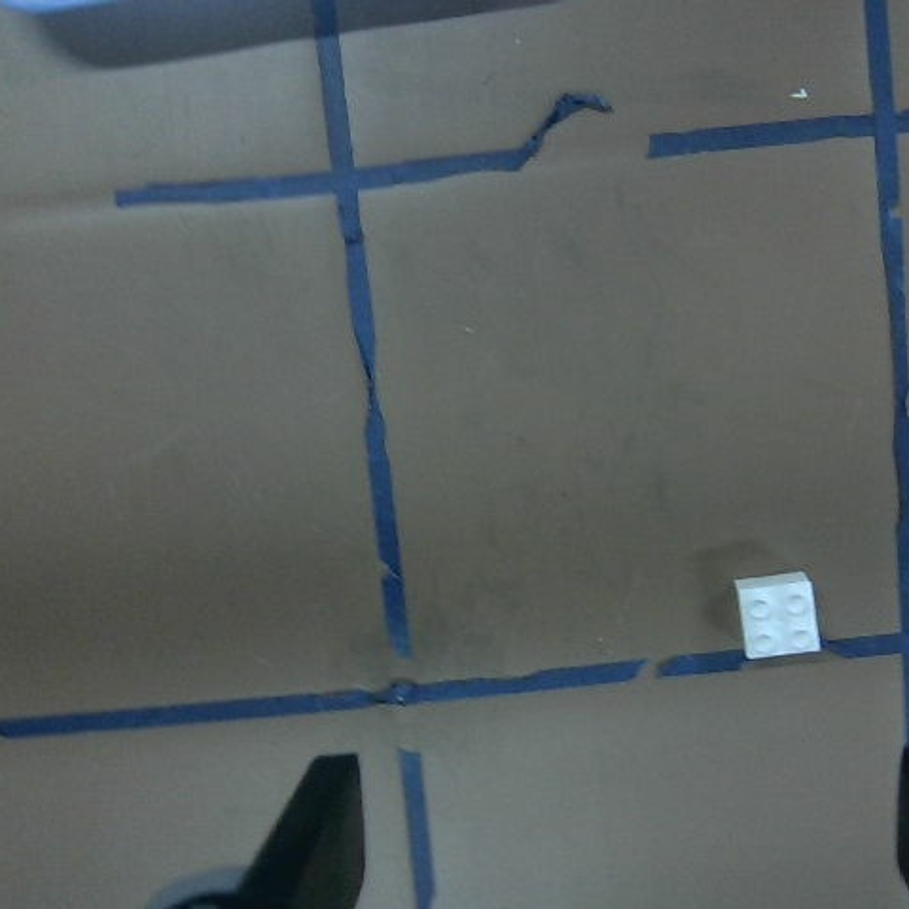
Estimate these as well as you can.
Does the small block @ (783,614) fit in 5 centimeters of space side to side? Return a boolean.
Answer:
True
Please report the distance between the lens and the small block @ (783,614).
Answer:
384 millimeters.
